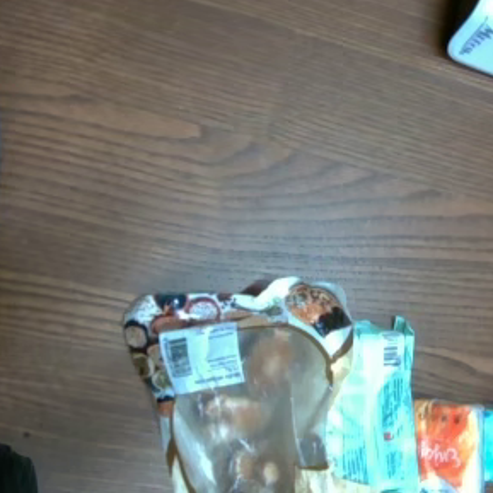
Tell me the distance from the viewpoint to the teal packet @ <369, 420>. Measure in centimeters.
37.5 centimeters
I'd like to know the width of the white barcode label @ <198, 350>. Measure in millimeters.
48 millimeters
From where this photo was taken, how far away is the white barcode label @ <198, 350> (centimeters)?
33.8 centimeters
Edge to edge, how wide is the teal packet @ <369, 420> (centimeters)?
5.6 centimeters
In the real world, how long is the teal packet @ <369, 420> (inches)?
4.3 inches
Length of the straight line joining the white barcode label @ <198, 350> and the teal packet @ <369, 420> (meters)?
0.126 meters
